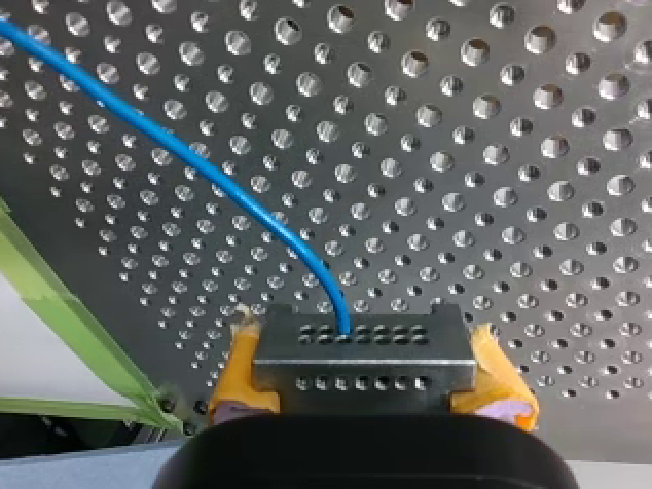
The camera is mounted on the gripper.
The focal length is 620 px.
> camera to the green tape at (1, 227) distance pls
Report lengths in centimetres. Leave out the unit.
34.4
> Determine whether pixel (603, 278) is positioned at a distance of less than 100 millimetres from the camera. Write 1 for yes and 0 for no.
0
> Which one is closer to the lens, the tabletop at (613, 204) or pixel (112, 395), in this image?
tabletop at (613, 204)
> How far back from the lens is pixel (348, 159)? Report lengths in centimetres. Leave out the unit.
24.6
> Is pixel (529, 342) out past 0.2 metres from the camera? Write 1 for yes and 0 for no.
1
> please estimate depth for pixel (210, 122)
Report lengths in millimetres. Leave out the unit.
255
